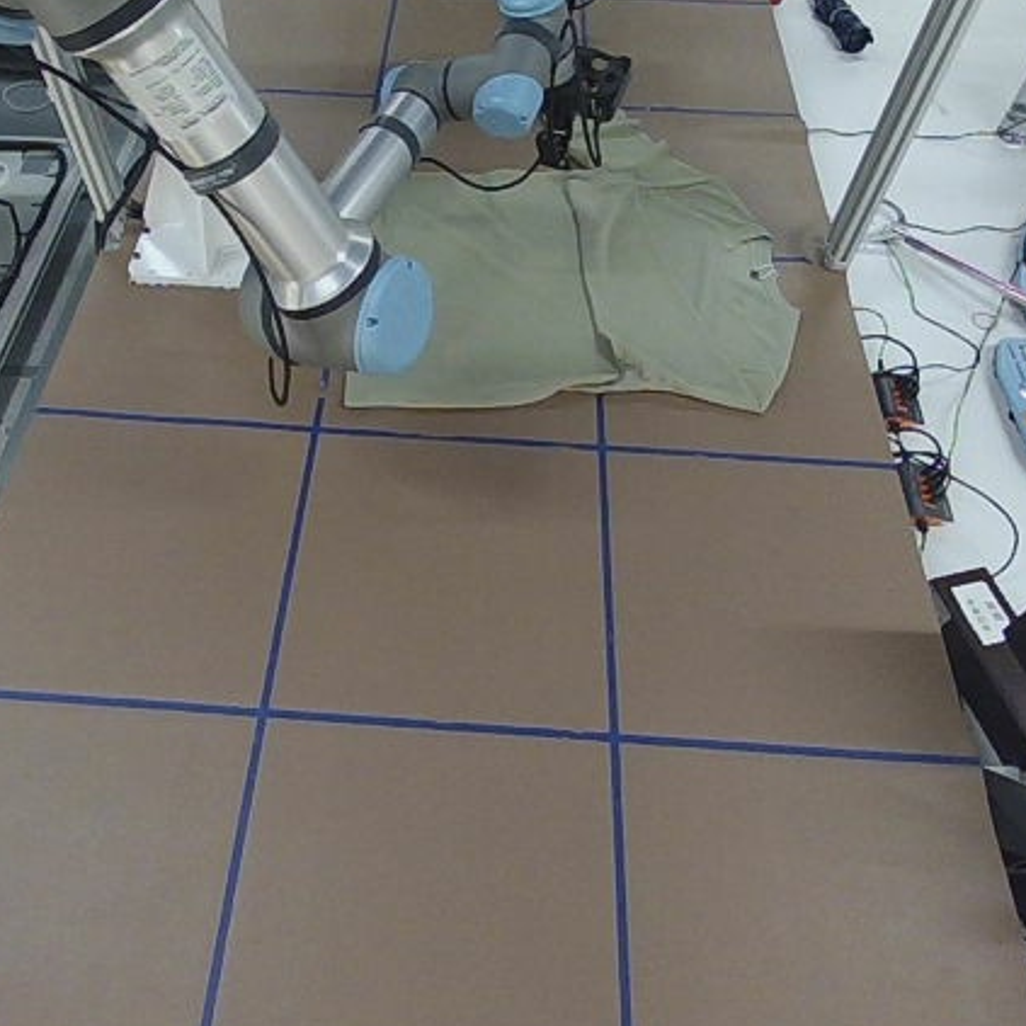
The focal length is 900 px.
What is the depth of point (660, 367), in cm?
130.4
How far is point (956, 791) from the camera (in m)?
0.972
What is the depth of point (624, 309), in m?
1.385
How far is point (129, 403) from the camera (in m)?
1.280
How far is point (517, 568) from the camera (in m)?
1.130
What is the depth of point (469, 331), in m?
1.361
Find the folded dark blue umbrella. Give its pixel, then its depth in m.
(842, 20), 2.004 m
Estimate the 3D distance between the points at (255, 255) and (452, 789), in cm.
59.8
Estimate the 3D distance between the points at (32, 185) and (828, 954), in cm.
272.5
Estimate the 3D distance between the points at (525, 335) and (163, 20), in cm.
80.4
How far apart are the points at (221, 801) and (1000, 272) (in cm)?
153.6
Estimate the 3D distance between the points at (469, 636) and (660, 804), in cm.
28.0
